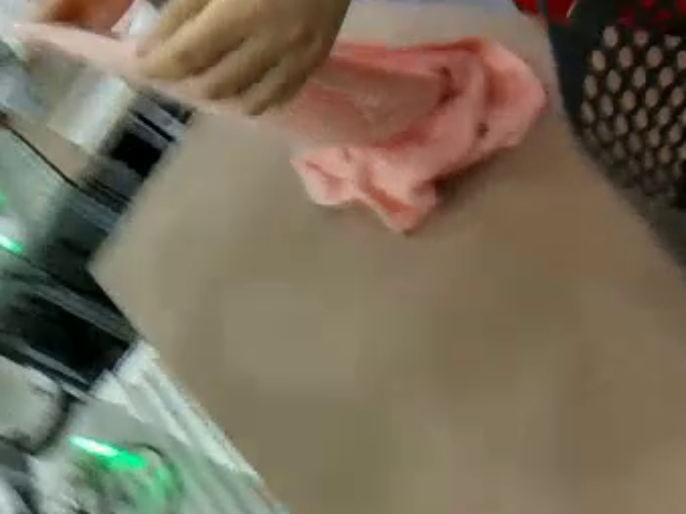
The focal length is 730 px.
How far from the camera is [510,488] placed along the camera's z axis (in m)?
0.546

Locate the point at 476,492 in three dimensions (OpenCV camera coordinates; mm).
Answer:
(111, 185, 562)

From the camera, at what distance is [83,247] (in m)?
2.207

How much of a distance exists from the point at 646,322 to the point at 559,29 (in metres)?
0.243

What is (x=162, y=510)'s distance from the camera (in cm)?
99.2

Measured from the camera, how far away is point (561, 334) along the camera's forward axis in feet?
1.939

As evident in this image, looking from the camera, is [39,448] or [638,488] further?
[39,448]

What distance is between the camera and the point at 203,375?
33.75 inches

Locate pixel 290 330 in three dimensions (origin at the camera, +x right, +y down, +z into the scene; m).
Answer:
(-0.058, 0.081, 0.804)

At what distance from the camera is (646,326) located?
1.789 ft

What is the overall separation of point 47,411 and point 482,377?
0.702 m

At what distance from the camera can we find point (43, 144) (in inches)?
93.48

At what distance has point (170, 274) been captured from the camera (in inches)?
40.40

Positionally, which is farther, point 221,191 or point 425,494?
point 221,191

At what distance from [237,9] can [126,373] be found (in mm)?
985

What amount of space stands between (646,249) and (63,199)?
69.31 inches

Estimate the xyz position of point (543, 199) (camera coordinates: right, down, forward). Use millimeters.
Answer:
(189, -57, 673)

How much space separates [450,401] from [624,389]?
158 mm

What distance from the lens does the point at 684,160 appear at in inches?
20.99

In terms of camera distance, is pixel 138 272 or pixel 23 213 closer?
pixel 138 272

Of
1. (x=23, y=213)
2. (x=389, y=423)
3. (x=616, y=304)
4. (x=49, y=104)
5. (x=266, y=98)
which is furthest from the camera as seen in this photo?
(x=49, y=104)

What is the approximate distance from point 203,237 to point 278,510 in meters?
0.395

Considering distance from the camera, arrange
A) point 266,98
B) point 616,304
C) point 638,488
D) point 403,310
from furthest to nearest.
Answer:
point 403,310 → point 616,304 → point 638,488 → point 266,98
